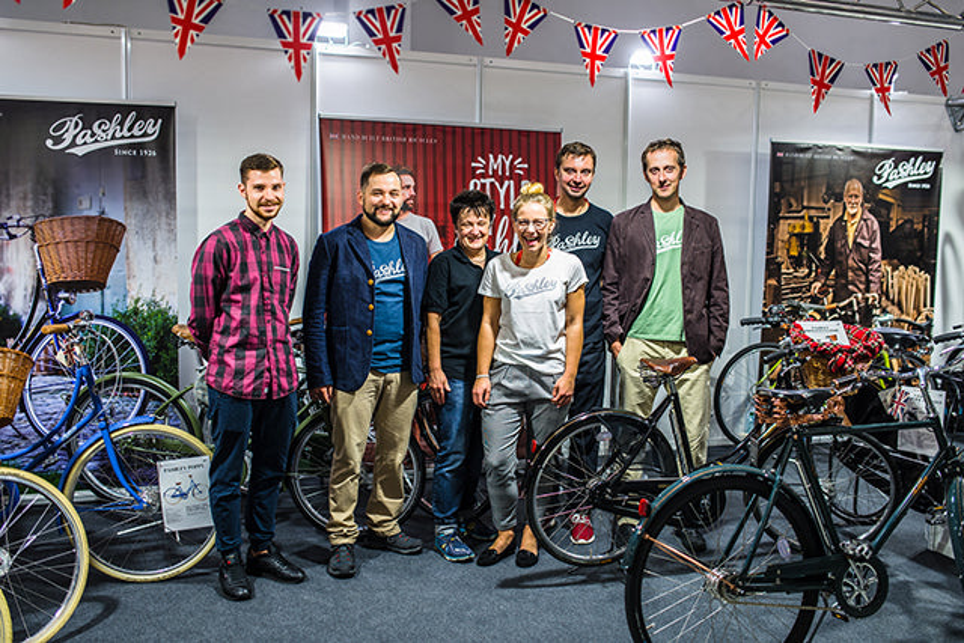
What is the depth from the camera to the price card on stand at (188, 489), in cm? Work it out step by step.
Edge pixels: (184, 458), (184, 530)
Physical size parallel to the image plane ≈ 30.4 cm
Apparent size = 530 − 458 = 72 px
Focal length ≈ 680 px
Distance = focal length × physical size ÷ apparent size = 680 × 30.4 ÷ 72 = 287.1 cm
